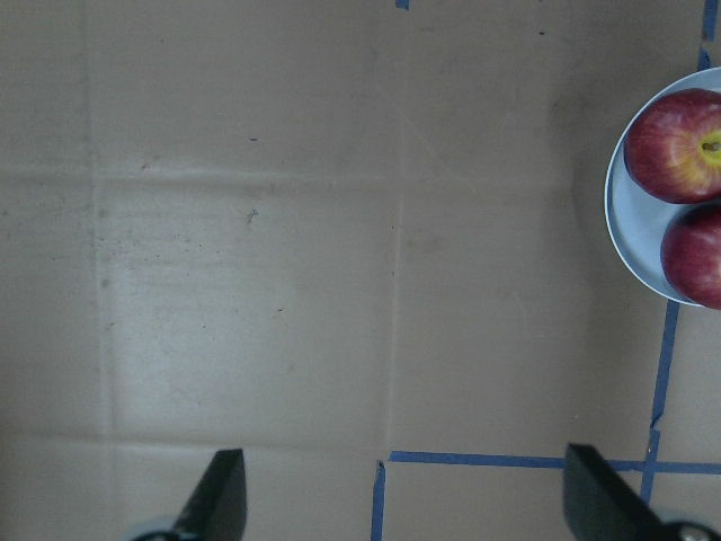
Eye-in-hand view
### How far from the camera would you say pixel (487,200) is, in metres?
I'd estimate 0.422 m.

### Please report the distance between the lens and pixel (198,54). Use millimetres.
Pixel (198,54) sits about 408 mm away.

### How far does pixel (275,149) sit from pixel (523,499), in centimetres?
About 37.1 cm.

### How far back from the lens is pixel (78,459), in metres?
Somewhere near 0.463 m.

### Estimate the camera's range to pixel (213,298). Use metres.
Somewhere near 0.438 m.

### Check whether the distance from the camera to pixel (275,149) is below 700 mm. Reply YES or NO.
YES

